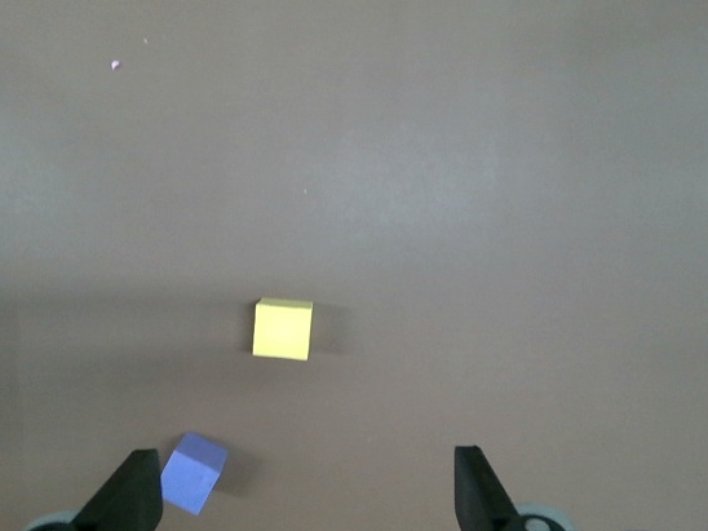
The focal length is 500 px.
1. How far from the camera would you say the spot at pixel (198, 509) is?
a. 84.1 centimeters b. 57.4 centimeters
b
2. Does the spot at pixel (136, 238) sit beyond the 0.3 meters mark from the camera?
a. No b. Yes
b
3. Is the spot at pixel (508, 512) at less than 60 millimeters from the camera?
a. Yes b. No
b
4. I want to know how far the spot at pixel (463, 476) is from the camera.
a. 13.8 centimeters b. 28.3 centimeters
a
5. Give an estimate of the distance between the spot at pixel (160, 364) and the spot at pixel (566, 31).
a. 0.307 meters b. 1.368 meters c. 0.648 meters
c
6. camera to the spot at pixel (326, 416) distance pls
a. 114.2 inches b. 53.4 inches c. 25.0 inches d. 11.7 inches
c
